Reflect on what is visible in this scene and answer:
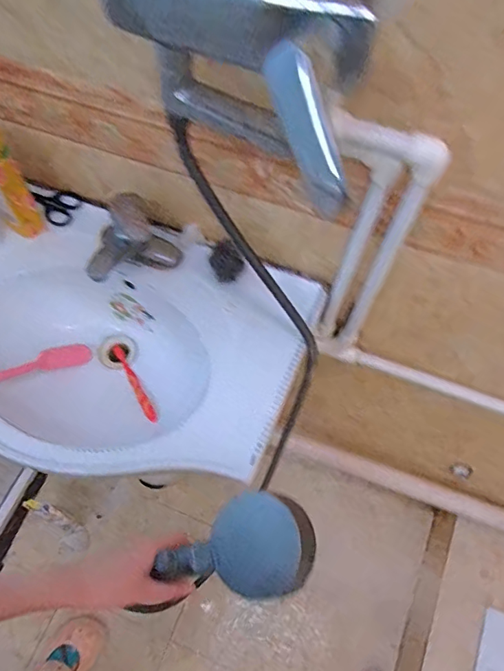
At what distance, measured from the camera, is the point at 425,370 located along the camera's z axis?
80.5 centimetres

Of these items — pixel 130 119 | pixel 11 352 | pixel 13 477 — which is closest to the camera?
pixel 130 119

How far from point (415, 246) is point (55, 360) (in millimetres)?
553

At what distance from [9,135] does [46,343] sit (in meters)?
0.314

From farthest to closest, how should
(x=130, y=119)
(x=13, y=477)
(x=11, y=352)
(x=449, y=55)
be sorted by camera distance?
(x=13, y=477), (x=11, y=352), (x=130, y=119), (x=449, y=55)

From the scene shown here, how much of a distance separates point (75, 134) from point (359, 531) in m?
1.134

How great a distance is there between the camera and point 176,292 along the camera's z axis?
752 mm

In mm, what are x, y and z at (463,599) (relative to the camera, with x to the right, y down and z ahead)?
(493, 623, 1089)

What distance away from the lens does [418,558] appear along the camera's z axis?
1.232 m

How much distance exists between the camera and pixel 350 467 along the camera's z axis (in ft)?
4.393

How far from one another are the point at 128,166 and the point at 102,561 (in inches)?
40.46

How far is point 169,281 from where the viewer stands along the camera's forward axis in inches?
29.75

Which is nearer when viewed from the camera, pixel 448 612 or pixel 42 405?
pixel 42 405

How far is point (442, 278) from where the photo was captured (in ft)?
2.198

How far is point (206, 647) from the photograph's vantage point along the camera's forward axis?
110.5cm

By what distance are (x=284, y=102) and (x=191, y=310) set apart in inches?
16.86

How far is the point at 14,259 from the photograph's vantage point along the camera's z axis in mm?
789

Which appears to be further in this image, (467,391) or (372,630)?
(372,630)

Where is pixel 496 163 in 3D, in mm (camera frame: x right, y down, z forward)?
(246, -171, 525)

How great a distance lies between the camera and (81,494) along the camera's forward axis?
4.211ft

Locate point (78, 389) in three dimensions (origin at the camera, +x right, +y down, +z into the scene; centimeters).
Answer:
(-27.0, 8.5, 72.1)

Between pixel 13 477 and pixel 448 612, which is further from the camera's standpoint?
pixel 13 477

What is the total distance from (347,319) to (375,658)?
0.899 metres
